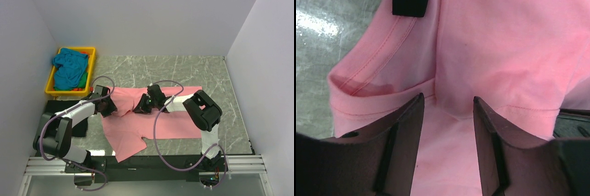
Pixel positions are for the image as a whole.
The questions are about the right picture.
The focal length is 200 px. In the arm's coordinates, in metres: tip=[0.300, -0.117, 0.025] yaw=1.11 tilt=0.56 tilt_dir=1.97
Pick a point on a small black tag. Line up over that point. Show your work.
Small black tag: pixel (410, 2)
Spot straight below the gripper: (444, 94)
Error right in the picture ≈ -0.020 m
Error up in the picture ≈ 0.070 m
Picture right, in the arm's axes = (cos(yaw), sin(yaw)) = (cos(1.11), sin(1.11)) = (0.445, 0.896)
Picture up, in the arm's axes = (-sin(yaw), cos(yaw)) = (-0.896, 0.445)
Move = error right * picture right + error up * picture up = -0.020 * (0.445, 0.896) + 0.070 * (-0.896, 0.445) = (-0.072, 0.013) m
Target = tip + move = (0.300, -0.117) + (-0.072, 0.013) = (0.228, -0.104) m
Length of the move = sqrt((-0.072)^2 + 0.013^2) = 0.073 m
Lined up to begin with (within 0.02 m)? 0.073 >= 0.02, so no
